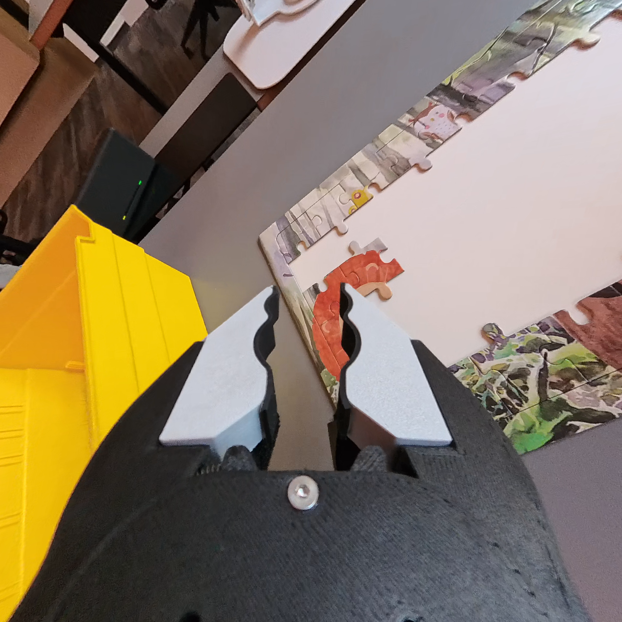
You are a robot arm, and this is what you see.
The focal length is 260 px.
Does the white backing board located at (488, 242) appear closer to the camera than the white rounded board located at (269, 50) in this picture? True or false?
true
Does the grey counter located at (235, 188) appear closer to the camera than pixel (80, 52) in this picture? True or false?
true
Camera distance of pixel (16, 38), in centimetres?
approx. 421.3 centimetres
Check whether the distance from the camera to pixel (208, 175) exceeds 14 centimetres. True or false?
true
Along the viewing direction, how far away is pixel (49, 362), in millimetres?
approx. 276 millimetres
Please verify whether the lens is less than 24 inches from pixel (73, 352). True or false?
true
